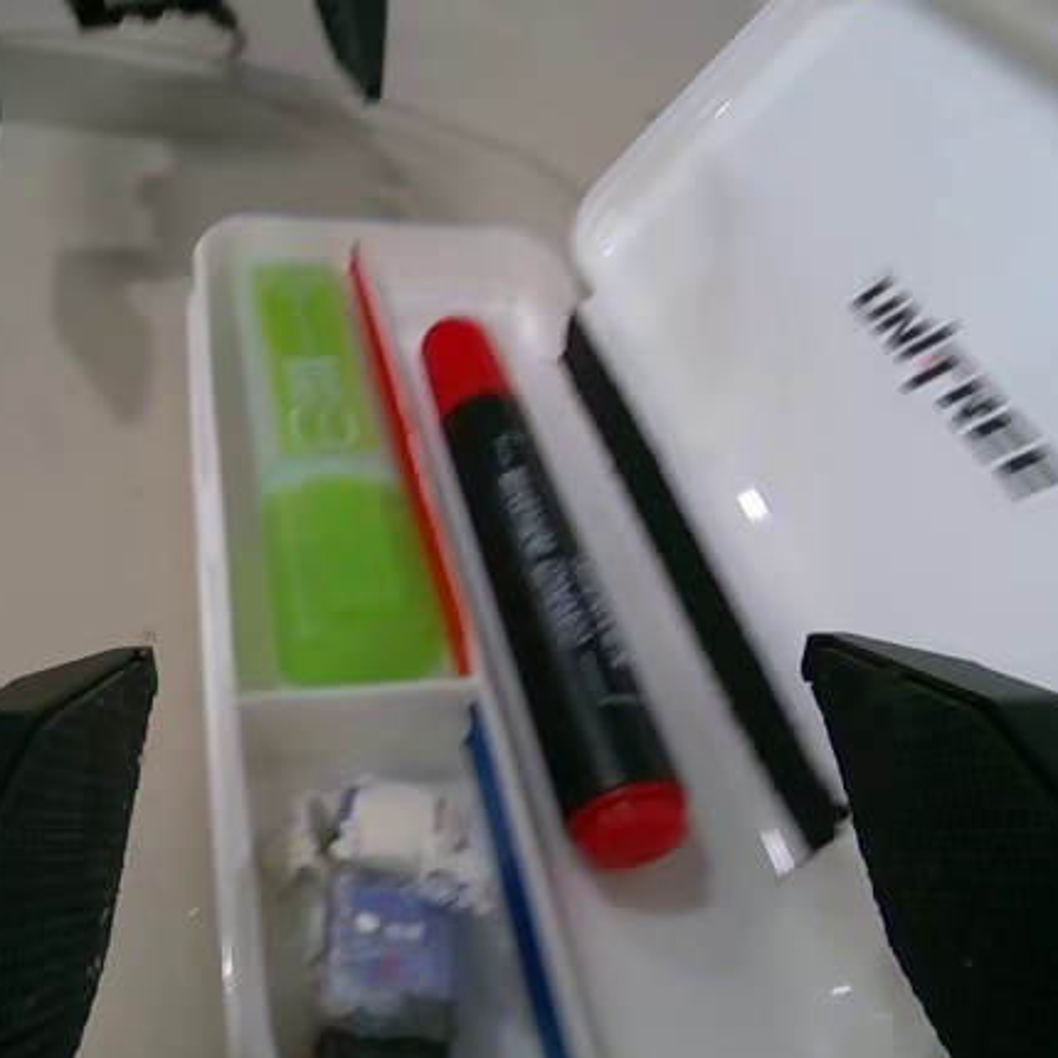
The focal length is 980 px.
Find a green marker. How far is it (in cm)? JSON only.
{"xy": [356, 615], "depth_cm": 16.2}
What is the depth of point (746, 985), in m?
0.141
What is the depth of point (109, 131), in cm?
29.2
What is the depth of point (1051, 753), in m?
0.069
